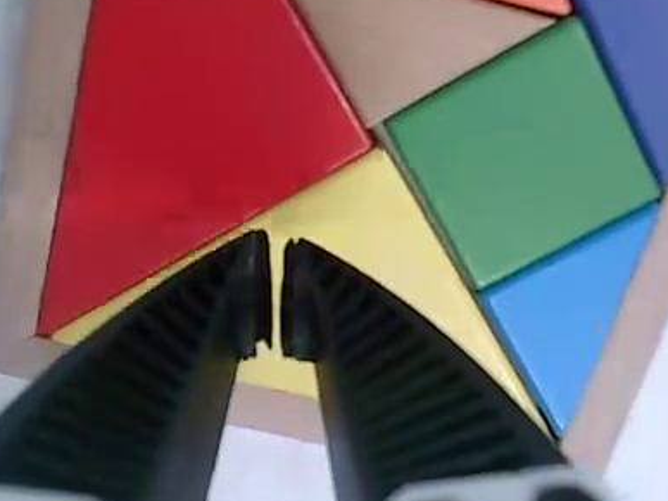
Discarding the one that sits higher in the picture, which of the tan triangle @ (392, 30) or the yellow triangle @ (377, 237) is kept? the yellow triangle
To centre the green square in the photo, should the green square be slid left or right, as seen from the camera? left
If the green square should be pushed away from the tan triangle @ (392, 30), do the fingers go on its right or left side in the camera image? left
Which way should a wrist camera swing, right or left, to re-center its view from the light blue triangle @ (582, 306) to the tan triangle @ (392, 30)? left
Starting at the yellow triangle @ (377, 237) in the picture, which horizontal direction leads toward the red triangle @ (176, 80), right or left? left
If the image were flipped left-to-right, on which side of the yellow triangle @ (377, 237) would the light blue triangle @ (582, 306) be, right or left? left
